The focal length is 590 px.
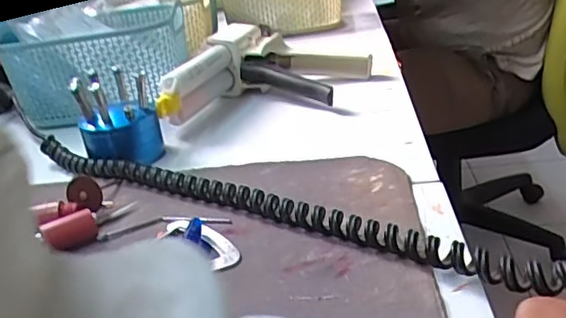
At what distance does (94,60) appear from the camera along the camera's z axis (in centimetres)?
51.1

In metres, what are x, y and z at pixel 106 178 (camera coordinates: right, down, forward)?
(-0.126, 0.014, 0.419)

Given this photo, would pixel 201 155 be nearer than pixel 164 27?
Yes

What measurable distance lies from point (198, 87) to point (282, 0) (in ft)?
1.106

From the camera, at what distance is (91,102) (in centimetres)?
42.4

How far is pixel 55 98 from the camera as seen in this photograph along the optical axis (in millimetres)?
527

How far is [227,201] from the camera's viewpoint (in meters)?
0.356

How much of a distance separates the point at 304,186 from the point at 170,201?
0.087m

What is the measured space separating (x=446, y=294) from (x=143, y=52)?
35.1cm

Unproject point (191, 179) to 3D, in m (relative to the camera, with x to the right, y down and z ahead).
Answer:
(-0.058, 0.013, 0.373)

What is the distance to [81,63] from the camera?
0.511m

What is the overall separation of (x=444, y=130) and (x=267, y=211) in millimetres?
960

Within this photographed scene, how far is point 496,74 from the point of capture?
121.6 cm

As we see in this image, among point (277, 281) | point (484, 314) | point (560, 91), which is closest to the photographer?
point (484, 314)

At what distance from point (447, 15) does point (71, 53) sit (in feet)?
2.768

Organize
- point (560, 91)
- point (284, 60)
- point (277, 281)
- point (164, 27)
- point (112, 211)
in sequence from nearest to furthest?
point (277, 281), point (112, 211), point (164, 27), point (284, 60), point (560, 91)

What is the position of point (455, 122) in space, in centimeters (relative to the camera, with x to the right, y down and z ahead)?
(35.9, -7.5, 122.1)

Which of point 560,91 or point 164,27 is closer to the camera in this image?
point 164,27

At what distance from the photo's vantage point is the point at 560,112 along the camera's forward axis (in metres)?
1.175

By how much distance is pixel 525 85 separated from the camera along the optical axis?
122.1 cm

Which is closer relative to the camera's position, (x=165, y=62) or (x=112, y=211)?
(x=112, y=211)

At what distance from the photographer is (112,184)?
41.3 cm

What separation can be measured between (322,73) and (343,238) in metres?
0.287
